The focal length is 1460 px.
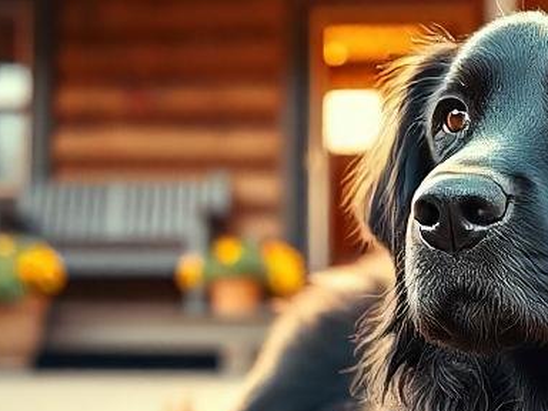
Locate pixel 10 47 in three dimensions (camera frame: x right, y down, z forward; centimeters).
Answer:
(-196, -117, 1089)

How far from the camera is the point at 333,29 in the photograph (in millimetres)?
12701

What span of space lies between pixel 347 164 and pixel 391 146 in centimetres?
1318

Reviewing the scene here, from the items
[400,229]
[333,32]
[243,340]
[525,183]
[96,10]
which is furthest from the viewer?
[333,32]

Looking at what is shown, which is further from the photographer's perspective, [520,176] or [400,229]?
[400,229]

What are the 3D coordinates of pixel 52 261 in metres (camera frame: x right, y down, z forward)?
(-1.33, 0.34, 8.80)

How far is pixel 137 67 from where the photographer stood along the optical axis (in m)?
10.7

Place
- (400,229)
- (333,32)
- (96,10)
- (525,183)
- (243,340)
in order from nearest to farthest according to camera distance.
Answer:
(525,183) < (400,229) < (243,340) < (96,10) < (333,32)

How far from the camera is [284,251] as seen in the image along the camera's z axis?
917 centimetres

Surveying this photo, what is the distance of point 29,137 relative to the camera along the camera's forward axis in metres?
10.6

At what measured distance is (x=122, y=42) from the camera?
10756 mm

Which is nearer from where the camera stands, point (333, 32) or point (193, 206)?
point (193, 206)

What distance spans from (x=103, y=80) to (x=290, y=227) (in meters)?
1.77

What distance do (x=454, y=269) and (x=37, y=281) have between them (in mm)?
7215

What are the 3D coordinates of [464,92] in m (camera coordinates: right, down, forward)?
(0.27, -0.16, 2.04)

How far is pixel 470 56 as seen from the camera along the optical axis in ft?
6.69

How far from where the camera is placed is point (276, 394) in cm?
285

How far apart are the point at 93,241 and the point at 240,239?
1100 mm

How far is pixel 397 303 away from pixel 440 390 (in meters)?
0.14

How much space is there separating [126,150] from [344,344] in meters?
7.86

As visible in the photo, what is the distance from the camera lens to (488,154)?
6.04ft

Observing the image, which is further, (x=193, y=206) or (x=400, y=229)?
(x=193, y=206)

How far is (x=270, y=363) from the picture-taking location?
2.92m
